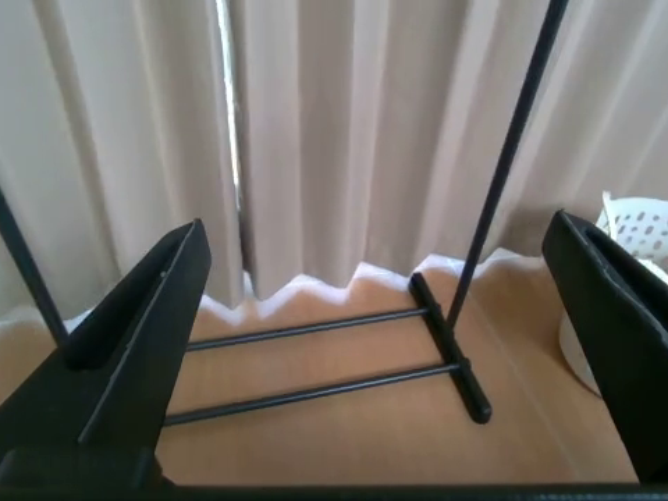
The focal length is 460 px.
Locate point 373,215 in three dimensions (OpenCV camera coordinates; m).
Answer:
(0.099, -0.088, 1.128)

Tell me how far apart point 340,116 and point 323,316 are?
1.665 feet

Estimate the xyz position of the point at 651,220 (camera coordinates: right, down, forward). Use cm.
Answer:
(73.9, -7.0, 103.7)

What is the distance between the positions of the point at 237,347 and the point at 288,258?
0.782 feet

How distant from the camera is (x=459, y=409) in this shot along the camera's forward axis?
3.157ft

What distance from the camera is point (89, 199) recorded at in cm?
87.7

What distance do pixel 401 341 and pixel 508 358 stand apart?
255 mm

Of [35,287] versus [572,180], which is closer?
[35,287]

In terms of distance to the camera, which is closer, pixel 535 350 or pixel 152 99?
pixel 152 99

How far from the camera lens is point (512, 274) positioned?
1286 millimetres

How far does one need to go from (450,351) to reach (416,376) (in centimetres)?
10.2

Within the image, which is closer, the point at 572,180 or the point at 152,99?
the point at 152,99

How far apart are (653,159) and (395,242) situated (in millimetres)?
713

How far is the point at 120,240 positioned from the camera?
91.5cm

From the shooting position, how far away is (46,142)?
0.800 metres

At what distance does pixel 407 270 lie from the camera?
3.970 ft

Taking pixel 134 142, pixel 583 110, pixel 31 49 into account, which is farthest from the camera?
pixel 583 110

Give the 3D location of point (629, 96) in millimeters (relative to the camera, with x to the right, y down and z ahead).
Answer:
(669, -348, 1010)

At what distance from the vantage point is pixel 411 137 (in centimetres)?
96.2

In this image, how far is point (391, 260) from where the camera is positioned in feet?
3.956

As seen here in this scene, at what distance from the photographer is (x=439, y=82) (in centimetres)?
87.0

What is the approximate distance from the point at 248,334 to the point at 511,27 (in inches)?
33.64

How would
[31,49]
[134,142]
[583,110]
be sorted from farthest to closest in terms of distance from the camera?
[583,110] > [134,142] > [31,49]
